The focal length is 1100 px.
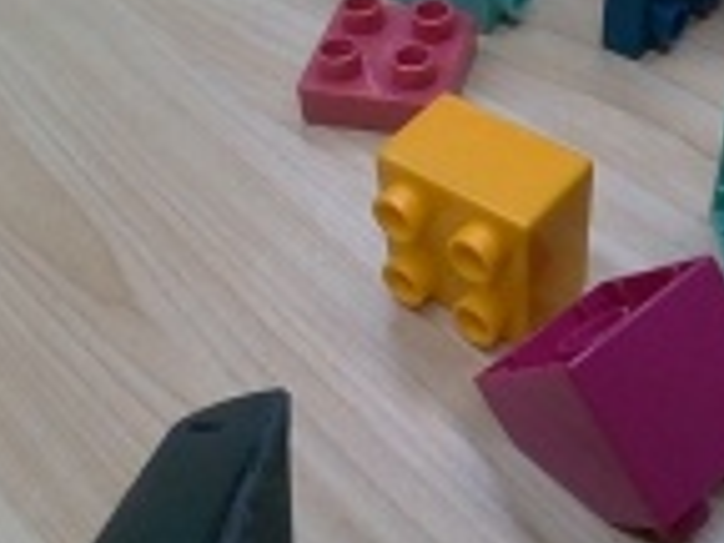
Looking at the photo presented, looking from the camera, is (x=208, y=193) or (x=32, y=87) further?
(x=32, y=87)

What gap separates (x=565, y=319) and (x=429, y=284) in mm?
27

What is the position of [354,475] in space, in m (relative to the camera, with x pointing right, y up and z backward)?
(-0.001, -0.034, -0.180)

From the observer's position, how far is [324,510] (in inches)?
6.94

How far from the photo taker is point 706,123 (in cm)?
22.8

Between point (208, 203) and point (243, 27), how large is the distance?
0.191 feet

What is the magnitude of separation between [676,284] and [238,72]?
130 mm

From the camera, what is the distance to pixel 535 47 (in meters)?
0.25

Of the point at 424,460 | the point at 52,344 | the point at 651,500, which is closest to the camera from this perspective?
the point at 651,500

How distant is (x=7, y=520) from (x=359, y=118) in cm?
10.8

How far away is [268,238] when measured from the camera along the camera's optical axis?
0.22 metres

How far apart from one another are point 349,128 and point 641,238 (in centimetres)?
6.8

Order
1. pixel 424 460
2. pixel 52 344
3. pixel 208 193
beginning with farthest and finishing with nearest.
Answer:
pixel 208 193, pixel 52 344, pixel 424 460

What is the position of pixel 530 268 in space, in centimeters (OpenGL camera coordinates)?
(2.8, 0.0, -17.7)

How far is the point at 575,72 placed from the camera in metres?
0.24

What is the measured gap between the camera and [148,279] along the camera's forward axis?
0.708 feet

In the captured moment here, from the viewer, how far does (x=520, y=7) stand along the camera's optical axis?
0.25 m

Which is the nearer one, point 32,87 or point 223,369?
point 223,369

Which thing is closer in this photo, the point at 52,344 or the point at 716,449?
the point at 716,449

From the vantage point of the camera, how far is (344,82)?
0.24 metres

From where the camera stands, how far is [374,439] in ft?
0.60

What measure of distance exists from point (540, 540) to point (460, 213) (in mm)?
54

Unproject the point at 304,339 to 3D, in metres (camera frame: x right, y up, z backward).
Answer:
(-0.010, -0.013, -0.201)
